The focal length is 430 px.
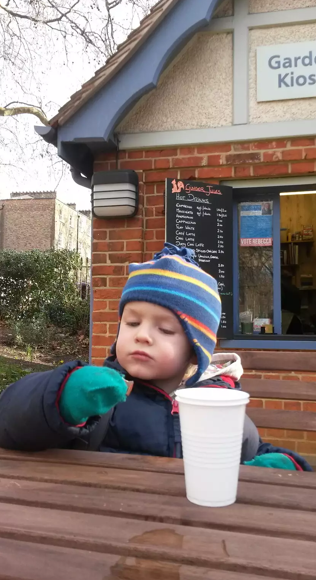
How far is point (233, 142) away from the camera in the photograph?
3.61 metres

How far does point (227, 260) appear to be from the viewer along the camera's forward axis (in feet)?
12.0

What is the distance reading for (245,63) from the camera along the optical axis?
3605mm

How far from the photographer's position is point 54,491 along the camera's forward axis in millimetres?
904

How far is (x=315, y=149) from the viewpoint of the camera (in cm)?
348

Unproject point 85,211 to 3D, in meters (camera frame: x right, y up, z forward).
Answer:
(-5.60, 6.10, 33.50)

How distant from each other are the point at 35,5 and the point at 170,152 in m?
6.89

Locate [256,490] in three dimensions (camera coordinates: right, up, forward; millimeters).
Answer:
(215, -434, 945)

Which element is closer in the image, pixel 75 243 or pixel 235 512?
pixel 235 512

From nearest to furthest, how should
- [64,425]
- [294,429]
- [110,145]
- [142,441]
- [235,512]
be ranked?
[235,512] < [64,425] < [142,441] < [294,429] < [110,145]

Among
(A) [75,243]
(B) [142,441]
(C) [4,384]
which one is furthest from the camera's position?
(A) [75,243]

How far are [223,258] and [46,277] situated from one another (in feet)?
31.8

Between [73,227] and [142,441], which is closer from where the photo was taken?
[142,441]

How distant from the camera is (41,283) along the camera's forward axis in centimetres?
1250

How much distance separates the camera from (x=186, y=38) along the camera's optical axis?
132 inches

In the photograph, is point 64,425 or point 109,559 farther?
point 64,425

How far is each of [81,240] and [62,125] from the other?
27427 mm

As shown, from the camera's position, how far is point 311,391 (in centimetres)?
227

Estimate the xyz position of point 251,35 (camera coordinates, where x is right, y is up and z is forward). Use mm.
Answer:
(784, 2139, 3630)

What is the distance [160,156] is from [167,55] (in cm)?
76

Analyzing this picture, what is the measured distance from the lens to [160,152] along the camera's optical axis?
373 centimetres

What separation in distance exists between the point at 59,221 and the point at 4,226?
390 cm

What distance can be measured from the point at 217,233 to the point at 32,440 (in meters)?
2.75
